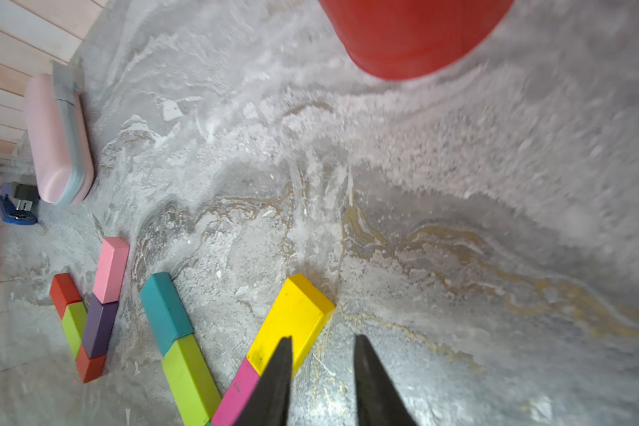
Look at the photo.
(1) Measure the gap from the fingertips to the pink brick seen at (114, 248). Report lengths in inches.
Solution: My estimate: 10.8 in.
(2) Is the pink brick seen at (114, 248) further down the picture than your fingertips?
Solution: Nope.
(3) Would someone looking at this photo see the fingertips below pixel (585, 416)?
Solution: Nope.
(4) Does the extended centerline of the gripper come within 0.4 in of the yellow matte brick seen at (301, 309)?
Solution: nope
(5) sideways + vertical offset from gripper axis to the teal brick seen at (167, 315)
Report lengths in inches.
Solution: To line the gripper up with the teal brick seen at (167, 315) in its own frame, it should move 5.2 in left and 2.9 in down.
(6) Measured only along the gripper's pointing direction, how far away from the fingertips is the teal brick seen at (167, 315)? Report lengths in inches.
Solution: About 3.1 in.
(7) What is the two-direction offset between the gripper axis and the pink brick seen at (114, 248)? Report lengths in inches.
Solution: The in-plane displacement from the gripper axis to the pink brick seen at (114, 248) amounts to 8.8 in left and 2.2 in down.
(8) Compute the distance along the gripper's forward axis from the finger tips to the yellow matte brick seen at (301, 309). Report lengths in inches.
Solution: The yellow matte brick seen at (301, 309) is 1.5 in ahead.
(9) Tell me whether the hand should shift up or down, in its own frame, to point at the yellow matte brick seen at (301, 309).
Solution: In the gripper frame, the vertical direction toward the yellow matte brick seen at (301, 309) is down.
